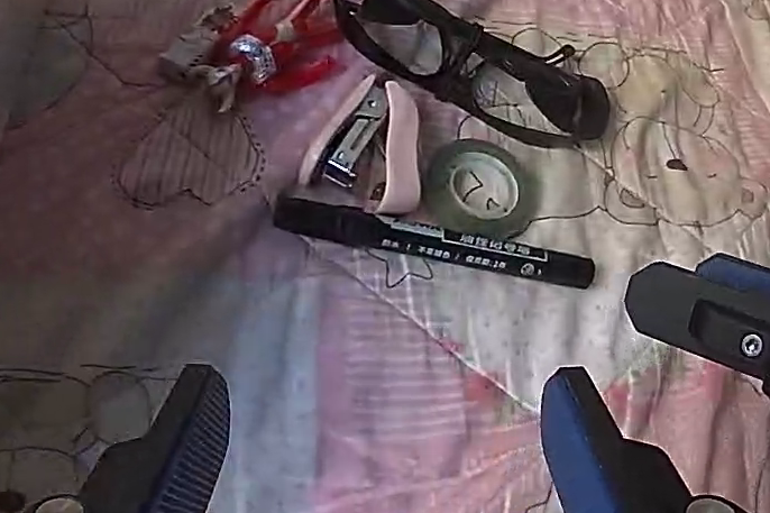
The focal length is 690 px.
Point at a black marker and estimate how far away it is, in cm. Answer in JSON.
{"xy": [305, 217], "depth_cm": 26.4}
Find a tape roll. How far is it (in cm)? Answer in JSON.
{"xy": [474, 192], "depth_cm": 30.1}
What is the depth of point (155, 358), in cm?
23.0
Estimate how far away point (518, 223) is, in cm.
29.2
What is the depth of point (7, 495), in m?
0.190
